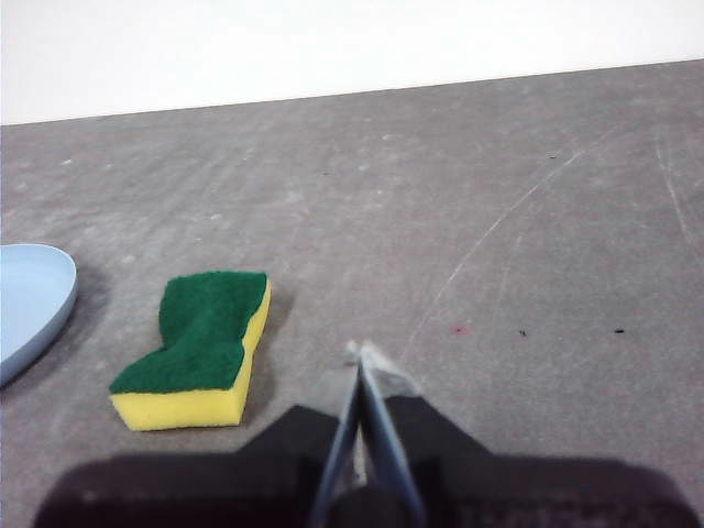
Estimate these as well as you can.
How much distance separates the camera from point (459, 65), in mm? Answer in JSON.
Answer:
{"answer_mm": 738}
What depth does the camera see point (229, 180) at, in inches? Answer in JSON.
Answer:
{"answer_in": 21.5}
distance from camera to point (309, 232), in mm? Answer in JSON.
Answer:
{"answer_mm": 432}
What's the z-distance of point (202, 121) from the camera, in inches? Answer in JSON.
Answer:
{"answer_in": 29.4}
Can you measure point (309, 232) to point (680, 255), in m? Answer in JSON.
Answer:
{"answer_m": 0.279}
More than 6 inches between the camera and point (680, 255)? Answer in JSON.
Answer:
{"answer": true}
